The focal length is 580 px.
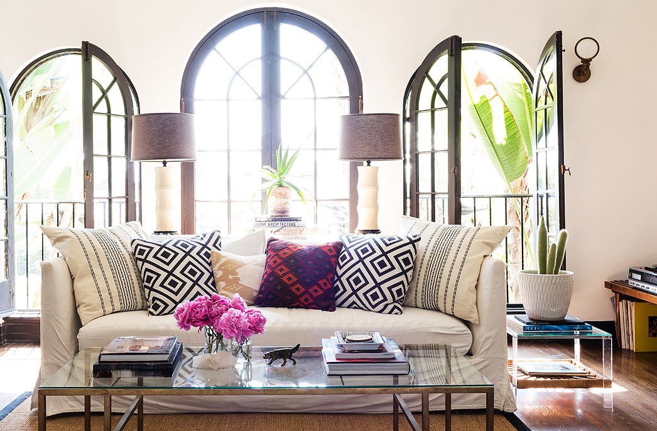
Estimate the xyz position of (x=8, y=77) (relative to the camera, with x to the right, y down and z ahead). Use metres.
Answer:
(-2.42, -1.05, 4.40)

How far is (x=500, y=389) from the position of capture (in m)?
2.71

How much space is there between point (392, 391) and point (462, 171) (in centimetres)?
519

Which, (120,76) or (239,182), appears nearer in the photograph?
(120,76)

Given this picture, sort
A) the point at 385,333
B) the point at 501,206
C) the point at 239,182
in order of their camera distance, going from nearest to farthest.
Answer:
the point at 385,333 < the point at 239,182 < the point at 501,206

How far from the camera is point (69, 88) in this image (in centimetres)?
692

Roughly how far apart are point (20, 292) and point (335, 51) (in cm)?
519

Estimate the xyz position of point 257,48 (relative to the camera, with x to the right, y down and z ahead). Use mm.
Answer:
(-581, -1362, 4728)

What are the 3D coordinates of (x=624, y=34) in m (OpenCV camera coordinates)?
(2.14, -1.31, 4.19)

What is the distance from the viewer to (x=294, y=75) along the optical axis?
4.72m

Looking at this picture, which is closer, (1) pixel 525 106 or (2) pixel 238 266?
(2) pixel 238 266

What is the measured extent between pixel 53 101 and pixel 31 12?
2.72m

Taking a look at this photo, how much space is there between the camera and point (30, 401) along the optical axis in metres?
2.89

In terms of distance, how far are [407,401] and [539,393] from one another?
0.81 meters

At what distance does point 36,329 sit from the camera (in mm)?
4113

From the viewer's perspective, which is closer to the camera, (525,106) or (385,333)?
(385,333)

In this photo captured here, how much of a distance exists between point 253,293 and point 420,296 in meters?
0.88

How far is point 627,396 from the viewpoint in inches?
115

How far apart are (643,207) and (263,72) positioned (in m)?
3.04

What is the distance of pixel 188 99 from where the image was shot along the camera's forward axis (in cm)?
457

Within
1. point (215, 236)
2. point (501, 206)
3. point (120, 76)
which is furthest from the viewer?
point (501, 206)

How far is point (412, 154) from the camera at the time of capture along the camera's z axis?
4.31 meters

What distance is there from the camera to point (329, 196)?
4855mm
